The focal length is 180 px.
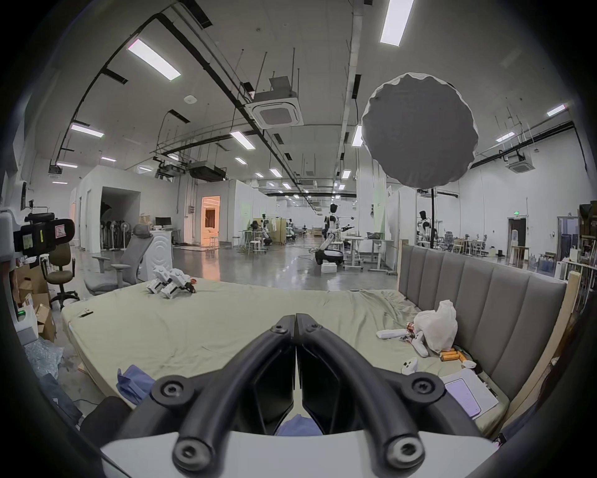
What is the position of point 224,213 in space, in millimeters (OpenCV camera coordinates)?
(-3261, -1152, 7234)

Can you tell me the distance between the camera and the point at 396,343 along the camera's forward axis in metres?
0.563

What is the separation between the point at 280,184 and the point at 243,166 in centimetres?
202.7

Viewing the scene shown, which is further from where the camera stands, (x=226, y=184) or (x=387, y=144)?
(x=226, y=184)

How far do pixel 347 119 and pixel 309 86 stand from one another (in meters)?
1.588

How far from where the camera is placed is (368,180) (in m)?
5.941

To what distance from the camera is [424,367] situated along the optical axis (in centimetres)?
39.4

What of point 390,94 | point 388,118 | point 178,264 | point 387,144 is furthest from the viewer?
point 178,264

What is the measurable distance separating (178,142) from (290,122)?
6.507m

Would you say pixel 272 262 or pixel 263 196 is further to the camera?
pixel 263 196

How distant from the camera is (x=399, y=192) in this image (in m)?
3.231

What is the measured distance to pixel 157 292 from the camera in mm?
928

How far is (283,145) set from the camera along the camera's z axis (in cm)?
773.3

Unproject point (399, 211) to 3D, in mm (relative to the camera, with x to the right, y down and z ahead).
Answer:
(2054, -574, 3196)

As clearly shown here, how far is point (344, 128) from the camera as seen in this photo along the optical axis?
481.3cm

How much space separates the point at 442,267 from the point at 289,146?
8625 mm

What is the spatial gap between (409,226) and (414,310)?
229.0cm

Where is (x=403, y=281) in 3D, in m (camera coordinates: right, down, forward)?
(0.719, 0.289, 1.060)

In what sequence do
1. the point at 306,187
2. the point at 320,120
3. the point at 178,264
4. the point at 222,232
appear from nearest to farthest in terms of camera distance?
the point at 178,264, the point at 320,120, the point at 222,232, the point at 306,187

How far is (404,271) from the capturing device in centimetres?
104.9

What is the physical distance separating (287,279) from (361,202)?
4260mm

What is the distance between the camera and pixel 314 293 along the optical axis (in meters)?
1.181

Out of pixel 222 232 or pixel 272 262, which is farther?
pixel 222 232
